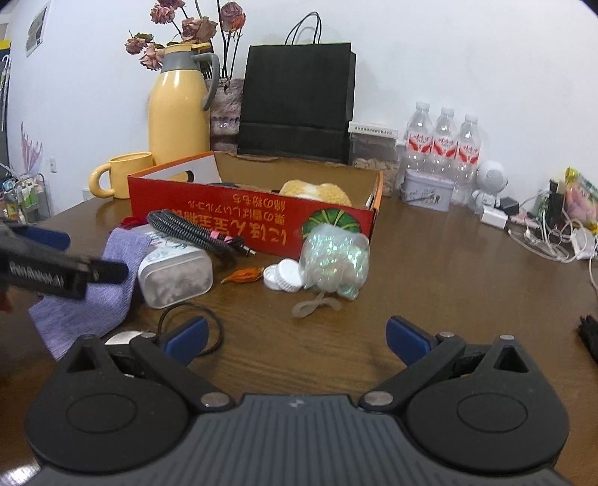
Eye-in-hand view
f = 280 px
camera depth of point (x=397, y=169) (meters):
0.54
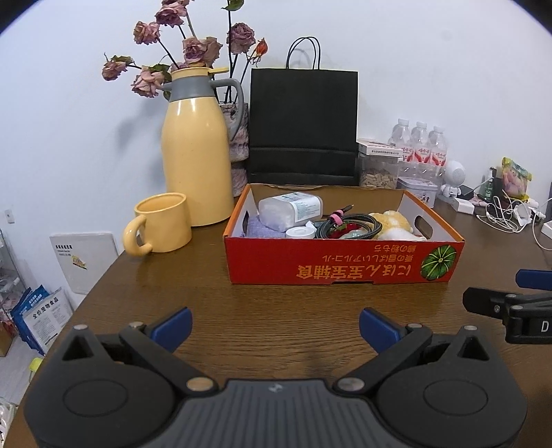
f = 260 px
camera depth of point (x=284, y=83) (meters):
0.50
